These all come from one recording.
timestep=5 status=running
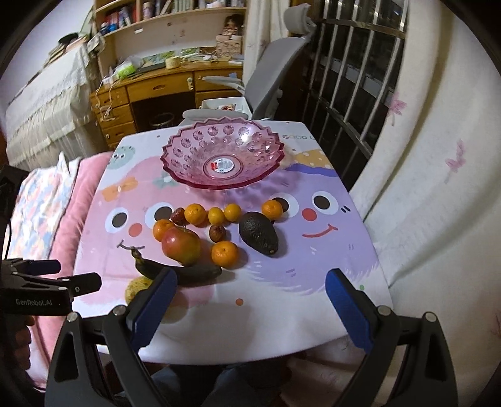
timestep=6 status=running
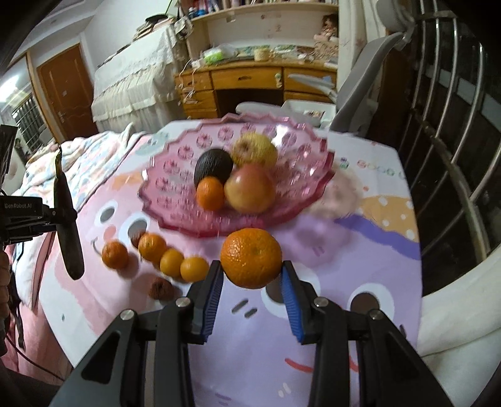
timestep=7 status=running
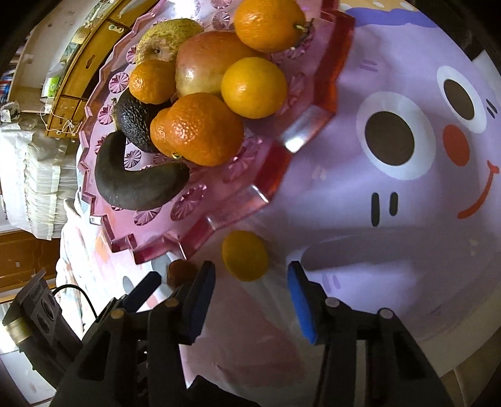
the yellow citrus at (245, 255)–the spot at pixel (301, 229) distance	0.043m
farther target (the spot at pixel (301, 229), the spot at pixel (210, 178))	the spot at pixel (301, 229)
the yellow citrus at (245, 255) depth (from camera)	0.123m
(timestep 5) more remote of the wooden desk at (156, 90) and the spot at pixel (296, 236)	the wooden desk at (156, 90)
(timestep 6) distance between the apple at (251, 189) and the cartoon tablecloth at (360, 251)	0.161m
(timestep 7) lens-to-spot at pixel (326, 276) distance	0.128m
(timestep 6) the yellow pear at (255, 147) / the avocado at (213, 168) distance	0.069m
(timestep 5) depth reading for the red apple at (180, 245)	0.279m
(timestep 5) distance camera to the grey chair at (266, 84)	0.645m
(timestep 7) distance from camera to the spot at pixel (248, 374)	0.168m
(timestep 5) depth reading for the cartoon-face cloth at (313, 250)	0.350m
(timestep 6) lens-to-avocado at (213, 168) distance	0.275m
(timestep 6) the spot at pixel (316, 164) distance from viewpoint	0.246m
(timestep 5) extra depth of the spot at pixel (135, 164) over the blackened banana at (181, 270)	0.174m
